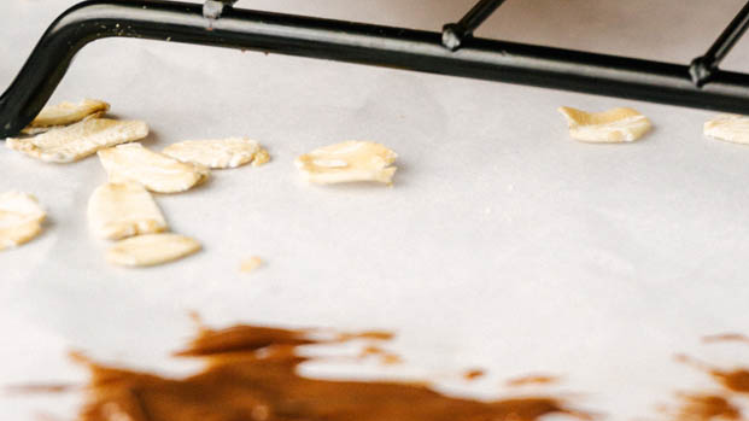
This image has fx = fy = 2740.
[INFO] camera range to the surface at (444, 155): 218 mm
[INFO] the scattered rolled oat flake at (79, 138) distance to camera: 217 mm
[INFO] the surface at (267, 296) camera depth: 201 mm
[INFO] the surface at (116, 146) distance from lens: 217 mm
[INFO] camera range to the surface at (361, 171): 213 mm
